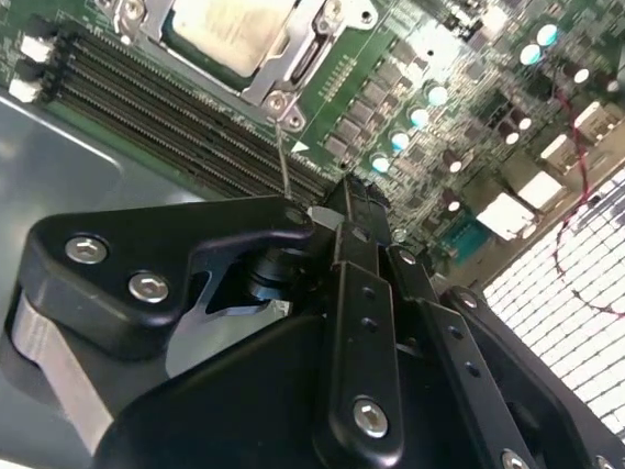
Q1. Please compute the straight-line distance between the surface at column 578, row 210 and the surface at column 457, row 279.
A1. About 0.068m

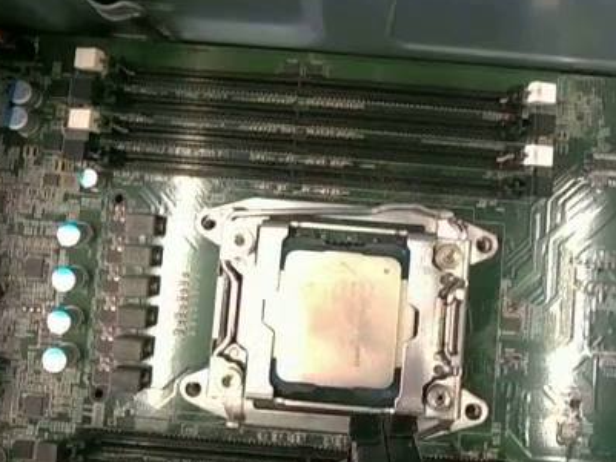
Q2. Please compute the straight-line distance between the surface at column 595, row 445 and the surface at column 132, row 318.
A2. About 0.159m

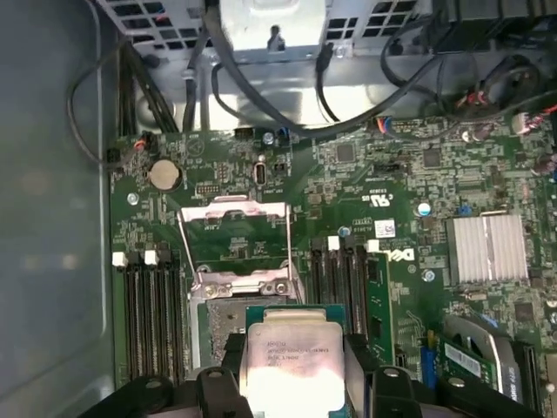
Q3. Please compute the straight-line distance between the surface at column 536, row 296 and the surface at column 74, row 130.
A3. About 0.306m

